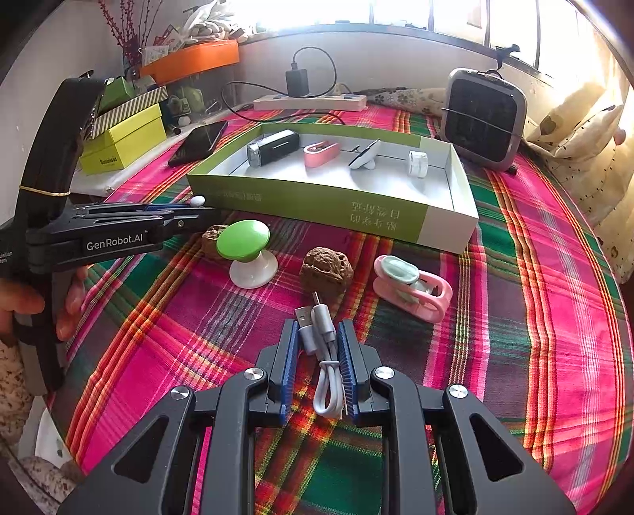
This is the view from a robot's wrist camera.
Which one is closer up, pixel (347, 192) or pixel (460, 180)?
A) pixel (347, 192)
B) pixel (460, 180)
A
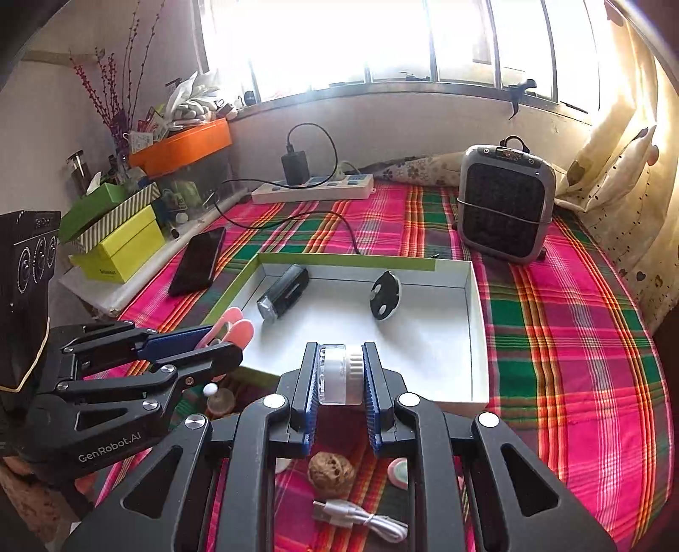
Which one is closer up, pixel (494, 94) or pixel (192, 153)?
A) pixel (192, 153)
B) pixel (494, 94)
B
